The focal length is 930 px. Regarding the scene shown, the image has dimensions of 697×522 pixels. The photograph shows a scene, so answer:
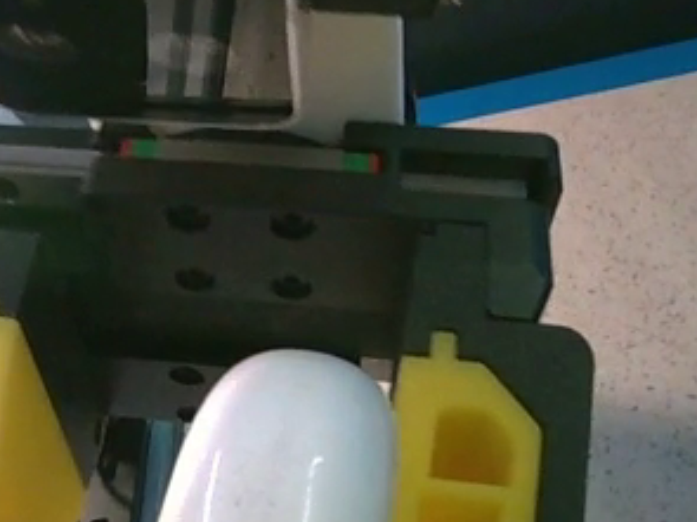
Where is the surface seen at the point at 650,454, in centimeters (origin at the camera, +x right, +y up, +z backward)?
(13.7, -8.9, -43.9)

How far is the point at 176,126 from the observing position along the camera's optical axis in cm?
15.3

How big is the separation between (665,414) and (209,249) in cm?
36.0

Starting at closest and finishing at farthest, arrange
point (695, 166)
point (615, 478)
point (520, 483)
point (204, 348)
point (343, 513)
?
point (343, 513) < point (520, 483) < point (204, 348) < point (615, 478) < point (695, 166)

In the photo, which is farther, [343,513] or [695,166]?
[695,166]

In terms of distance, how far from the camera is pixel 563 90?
734 millimetres

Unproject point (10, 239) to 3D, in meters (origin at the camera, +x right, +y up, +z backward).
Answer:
(-0.052, 0.003, -0.138)

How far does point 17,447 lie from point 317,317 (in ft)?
0.177

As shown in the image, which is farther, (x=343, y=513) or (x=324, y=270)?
(x=324, y=270)

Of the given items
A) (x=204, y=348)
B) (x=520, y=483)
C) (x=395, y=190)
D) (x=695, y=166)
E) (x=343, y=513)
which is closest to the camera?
(x=343, y=513)

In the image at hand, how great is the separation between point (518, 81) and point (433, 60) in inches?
2.71

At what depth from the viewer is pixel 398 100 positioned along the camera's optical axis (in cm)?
15.0

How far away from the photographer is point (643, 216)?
583 millimetres

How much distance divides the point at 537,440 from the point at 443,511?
1.6 centimetres

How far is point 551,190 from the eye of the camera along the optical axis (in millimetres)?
150

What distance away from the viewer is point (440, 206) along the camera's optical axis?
0.468 ft

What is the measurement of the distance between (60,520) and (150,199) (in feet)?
0.180

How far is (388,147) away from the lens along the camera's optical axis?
0.493 ft

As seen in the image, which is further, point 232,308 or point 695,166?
point 695,166

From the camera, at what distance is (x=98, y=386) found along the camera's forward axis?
0.555 feet

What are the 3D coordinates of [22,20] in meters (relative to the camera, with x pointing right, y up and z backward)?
(-0.035, 0.026, -0.096)

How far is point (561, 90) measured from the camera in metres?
0.735
